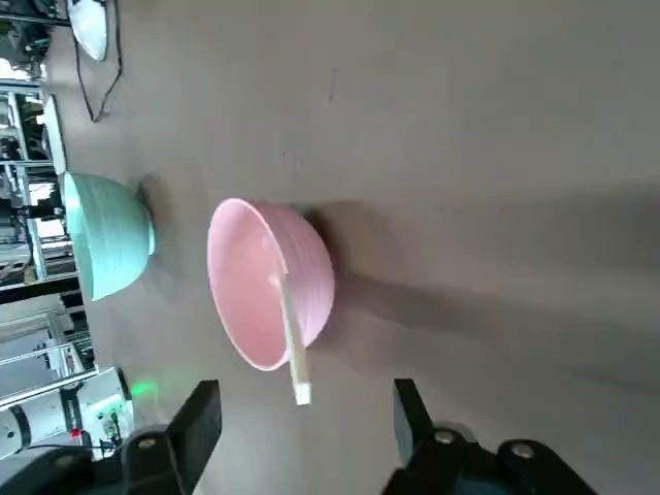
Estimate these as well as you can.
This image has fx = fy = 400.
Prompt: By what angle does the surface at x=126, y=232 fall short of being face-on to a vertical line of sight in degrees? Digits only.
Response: 64

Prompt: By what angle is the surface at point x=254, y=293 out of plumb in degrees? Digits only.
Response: 29

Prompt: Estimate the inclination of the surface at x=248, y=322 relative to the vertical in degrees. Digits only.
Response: 25

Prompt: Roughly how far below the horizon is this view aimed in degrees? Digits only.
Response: 38

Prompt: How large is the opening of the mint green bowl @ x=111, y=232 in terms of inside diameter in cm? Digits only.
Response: 19

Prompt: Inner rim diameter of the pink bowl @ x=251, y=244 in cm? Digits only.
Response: 11

